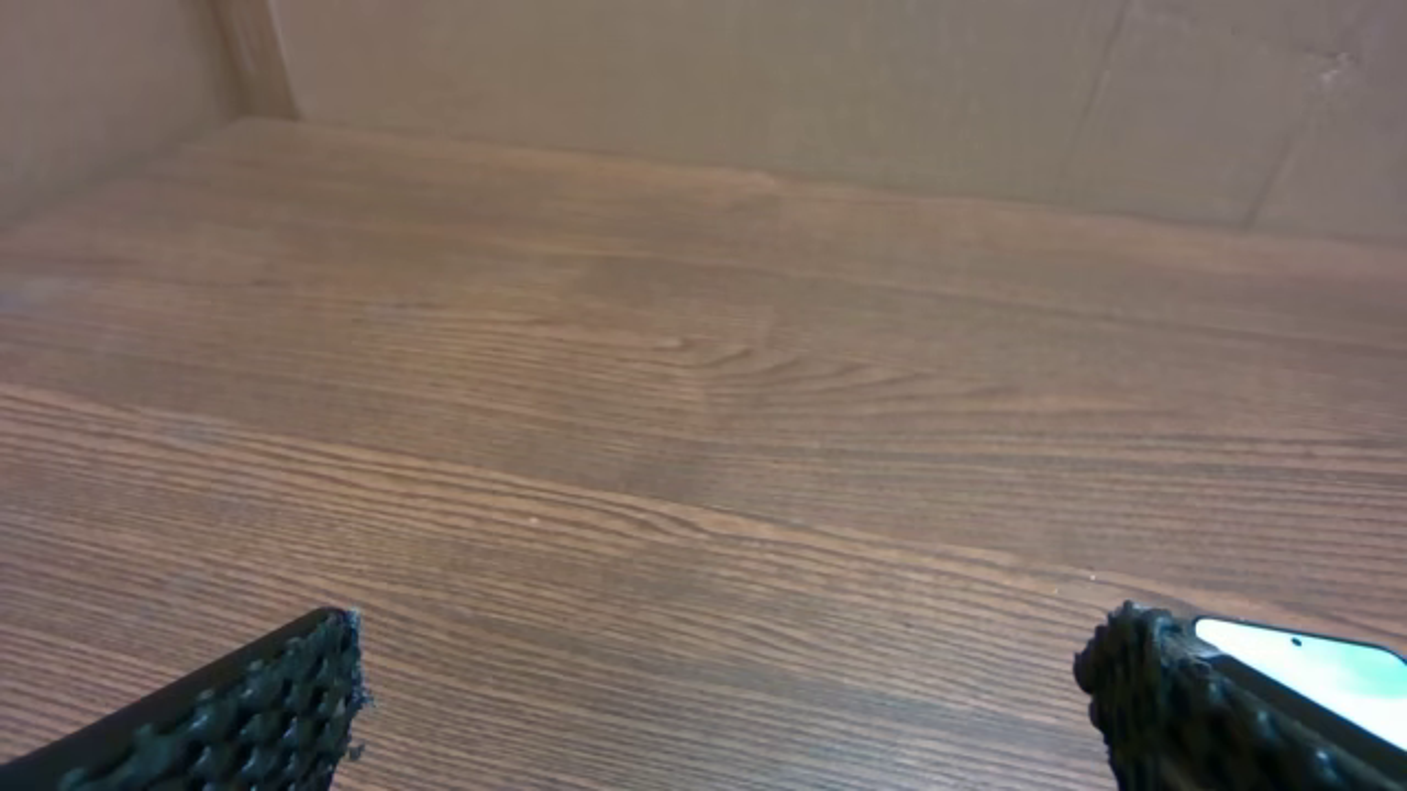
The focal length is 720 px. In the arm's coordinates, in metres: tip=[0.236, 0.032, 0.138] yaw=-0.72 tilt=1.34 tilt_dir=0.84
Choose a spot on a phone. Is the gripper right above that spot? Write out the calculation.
Phone: pixel (1326, 677)
Where the gripper would land: below the image
Offset right in the image ≈ 0.229 m
Offset up in the image ≈ 0.079 m
Image right, in the arm's axes = (cos(yaw), sin(yaw)) = (cos(-0.72), sin(-0.72)) = (0.752, -0.659)
Image up, in the arm's axes = (-sin(yaw), cos(yaw)) = (0.659, 0.752)
Move = offset right × image right + offset up × image up = 0.229 × (0.752, -0.659) + 0.079 × (0.659, 0.752) = (0.224, -0.092) m
Goal = tip + move = (0.236, 0.032) + (0.224, -0.092) = (0.460, -0.060) m
Length of the move = √(0.224² + (-0.092)²) = 0.242 m
Lined up (within 0.02 m)? 0.242 ≥ 0.02, so no
